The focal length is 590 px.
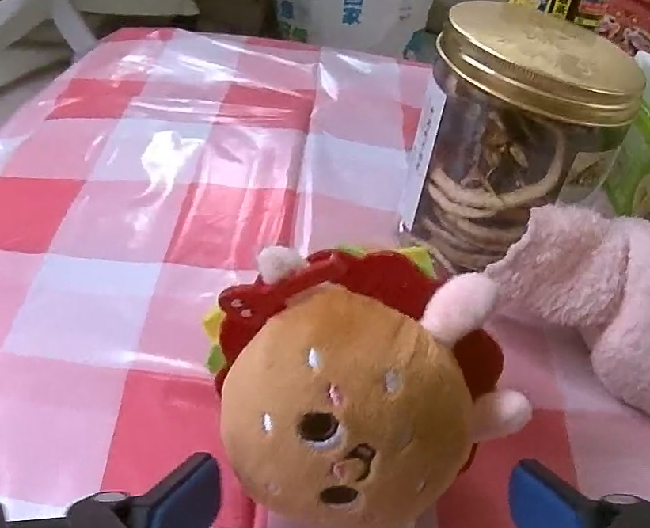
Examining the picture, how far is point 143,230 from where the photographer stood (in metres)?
0.256

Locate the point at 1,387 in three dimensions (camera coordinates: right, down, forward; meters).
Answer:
(-0.119, 0.041, 0.189)

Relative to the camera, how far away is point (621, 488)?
0.609 feet

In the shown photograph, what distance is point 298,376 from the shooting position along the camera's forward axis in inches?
5.14

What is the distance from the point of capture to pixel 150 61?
377 millimetres

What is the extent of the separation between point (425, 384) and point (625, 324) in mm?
105

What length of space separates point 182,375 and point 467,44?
0.500ft

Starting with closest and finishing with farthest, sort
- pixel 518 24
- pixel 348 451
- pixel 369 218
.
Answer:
1. pixel 348 451
2. pixel 518 24
3. pixel 369 218

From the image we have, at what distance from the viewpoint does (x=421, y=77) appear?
15.70 inches

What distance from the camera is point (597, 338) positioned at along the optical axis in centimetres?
20.6

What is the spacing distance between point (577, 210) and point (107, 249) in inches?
7.47

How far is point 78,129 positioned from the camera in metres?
0.313

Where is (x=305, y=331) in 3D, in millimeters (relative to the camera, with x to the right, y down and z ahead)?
(-5, 15, 134)

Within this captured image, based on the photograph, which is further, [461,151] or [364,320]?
[461,151]

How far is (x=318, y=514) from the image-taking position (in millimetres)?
137

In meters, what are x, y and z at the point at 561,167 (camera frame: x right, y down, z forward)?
(0.085, -0.037, 0.201)

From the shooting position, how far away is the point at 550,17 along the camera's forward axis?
228 mm

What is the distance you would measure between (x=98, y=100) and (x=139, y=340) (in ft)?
0.633

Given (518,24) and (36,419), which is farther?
(518,24)

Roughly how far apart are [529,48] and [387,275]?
0.362ft

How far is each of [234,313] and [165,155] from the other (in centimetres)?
17.8

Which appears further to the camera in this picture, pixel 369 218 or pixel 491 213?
pixel 369 218

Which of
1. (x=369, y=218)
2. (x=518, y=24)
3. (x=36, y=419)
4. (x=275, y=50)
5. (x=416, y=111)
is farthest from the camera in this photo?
(x=275, y=50)
